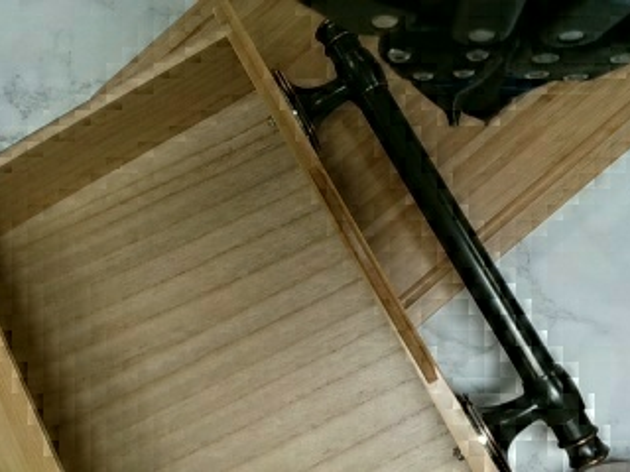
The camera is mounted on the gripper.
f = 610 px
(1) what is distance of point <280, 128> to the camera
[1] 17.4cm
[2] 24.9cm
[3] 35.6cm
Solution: [3]
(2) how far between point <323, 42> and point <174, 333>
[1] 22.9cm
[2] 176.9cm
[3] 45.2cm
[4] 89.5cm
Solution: [1]
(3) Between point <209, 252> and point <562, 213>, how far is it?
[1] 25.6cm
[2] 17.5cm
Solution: [1]
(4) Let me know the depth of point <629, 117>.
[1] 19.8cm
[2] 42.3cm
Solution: [2]
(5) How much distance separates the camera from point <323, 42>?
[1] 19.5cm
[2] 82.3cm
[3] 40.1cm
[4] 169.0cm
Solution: [3]
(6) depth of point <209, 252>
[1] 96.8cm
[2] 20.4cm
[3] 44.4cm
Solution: [3]
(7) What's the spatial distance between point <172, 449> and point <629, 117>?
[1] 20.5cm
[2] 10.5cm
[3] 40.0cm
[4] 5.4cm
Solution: [3]
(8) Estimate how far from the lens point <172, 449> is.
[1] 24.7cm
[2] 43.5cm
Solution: [2]
